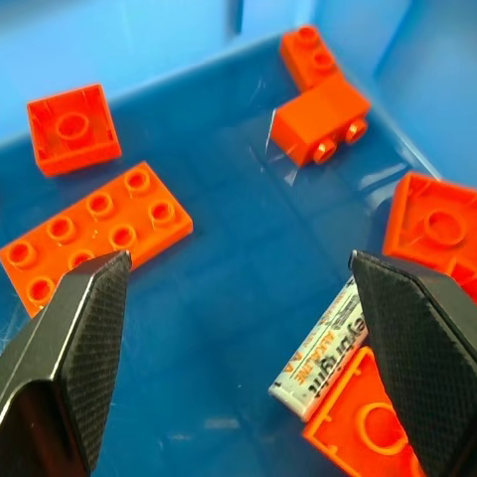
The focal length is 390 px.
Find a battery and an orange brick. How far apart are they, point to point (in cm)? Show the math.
Battery: pixel (317, 363), depth ≈ 11.2 cm
Orange brick: pixel (133, 214), depth ≈ 13.4 cm
Difference across the image ≈ 7.1 cm
Depth difference = 13.4 - 11.2 = 2.2 cm
Distance = √(difference across the image² + depth difference²) = √(7.1² + 2.2²) = 7.4 cm
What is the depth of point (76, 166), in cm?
14.6
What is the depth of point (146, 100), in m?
0.170
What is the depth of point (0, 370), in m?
0.060
